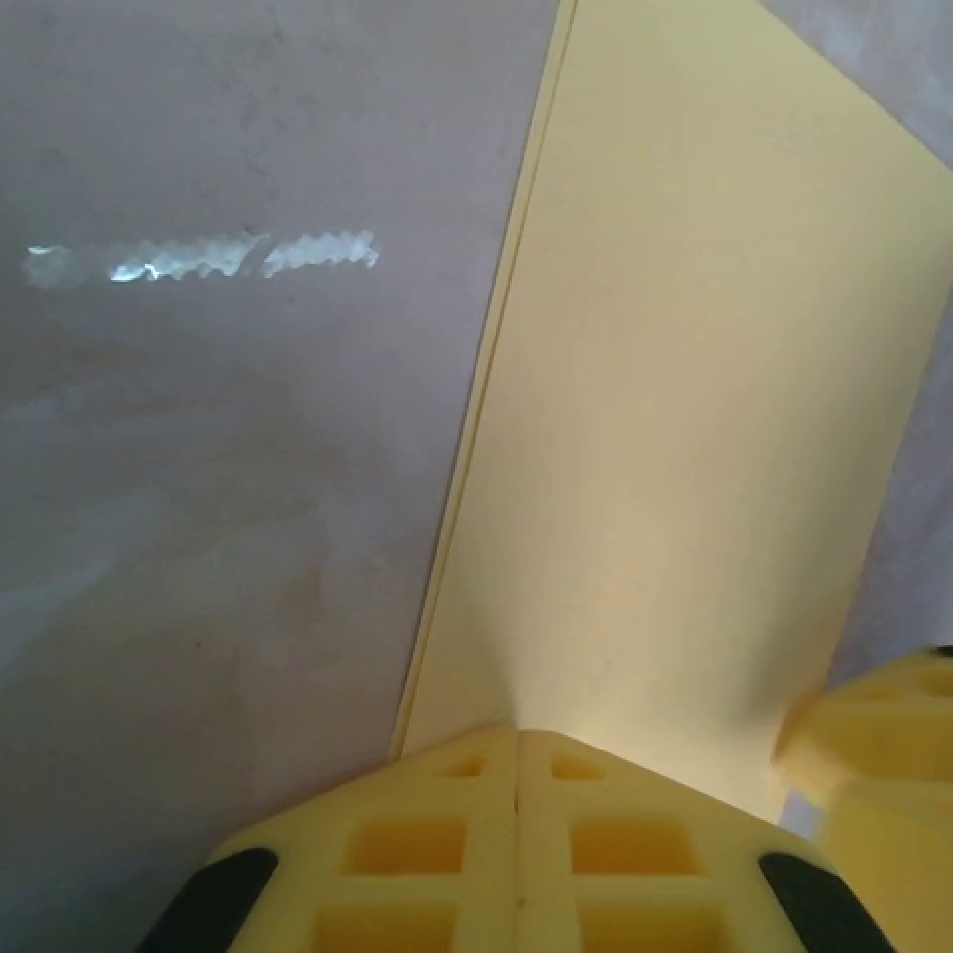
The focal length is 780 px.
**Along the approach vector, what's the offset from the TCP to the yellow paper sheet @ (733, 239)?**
0.030 metres.

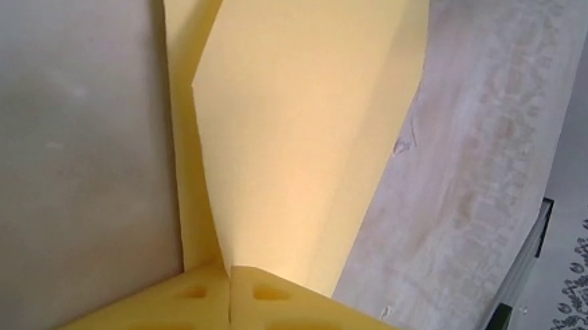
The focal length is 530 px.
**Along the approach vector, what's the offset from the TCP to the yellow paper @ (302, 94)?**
0.025 metres.

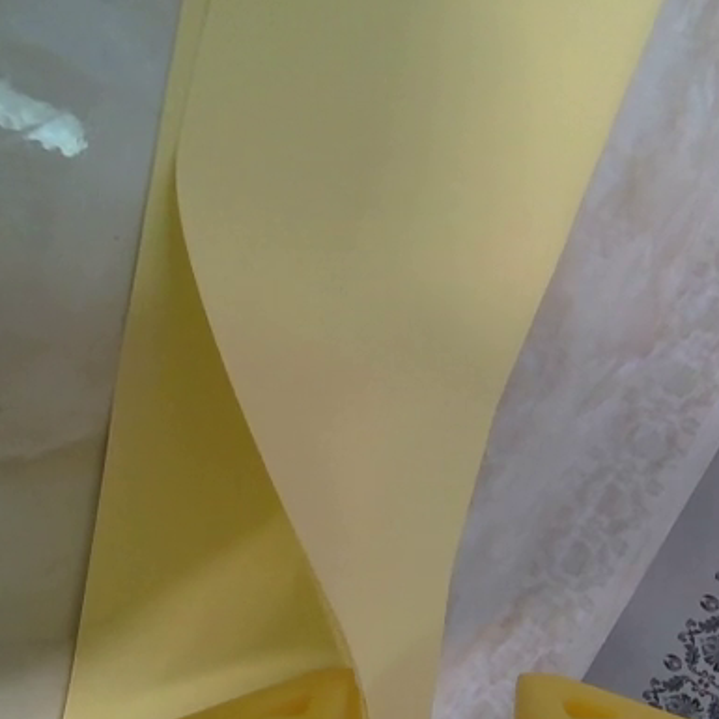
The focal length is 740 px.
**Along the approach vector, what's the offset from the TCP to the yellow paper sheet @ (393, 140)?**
0.034 metres.

